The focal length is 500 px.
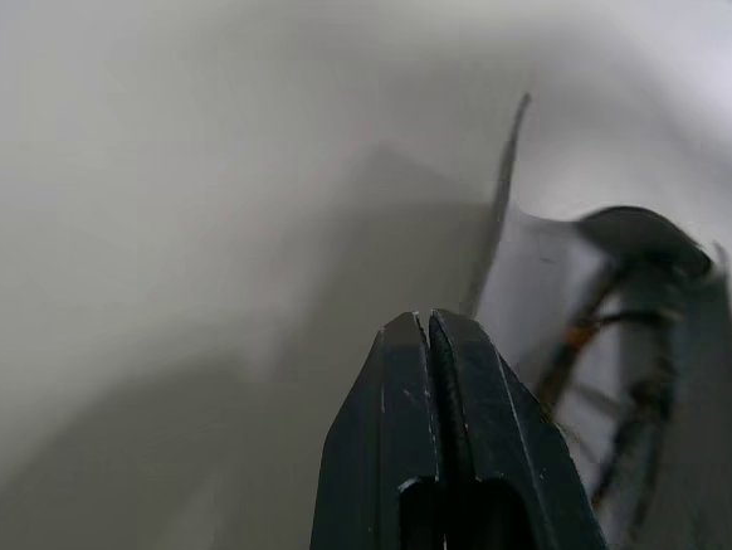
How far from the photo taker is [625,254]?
0.562 ft

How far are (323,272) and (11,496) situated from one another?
8.1 centimetres

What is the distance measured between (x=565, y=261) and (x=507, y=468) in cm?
11.8

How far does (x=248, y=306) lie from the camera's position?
0.122m

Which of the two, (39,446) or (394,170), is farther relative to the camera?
(394,170)

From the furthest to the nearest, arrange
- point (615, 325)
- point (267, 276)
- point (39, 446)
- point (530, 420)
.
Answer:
point (615, 325) → point (267, 276) → point (39, 446) → point (530, 420)

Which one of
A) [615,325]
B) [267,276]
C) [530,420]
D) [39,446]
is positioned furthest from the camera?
[615,325]

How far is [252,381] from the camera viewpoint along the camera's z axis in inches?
4.49

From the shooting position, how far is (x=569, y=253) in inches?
6.43

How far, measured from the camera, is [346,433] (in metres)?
0.064

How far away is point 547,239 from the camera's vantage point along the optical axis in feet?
0.540

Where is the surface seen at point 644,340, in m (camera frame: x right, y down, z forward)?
(0.090, 0.021, 0.157)

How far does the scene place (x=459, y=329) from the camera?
7.8 cm

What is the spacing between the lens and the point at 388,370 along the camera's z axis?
7.0 centimetres

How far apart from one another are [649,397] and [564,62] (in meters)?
0.171

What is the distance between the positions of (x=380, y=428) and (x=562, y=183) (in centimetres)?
15.7

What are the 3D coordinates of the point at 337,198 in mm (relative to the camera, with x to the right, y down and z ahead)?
(-8, -23, 148)

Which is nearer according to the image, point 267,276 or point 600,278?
point 267,276

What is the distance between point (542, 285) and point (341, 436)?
10.8 cm

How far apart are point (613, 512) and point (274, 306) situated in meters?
0.101

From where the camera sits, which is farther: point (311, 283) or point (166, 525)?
point (311, 283)

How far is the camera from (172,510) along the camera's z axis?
97 mm

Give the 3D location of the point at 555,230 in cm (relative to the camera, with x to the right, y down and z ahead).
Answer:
(6.5, -1.5, 16.8)
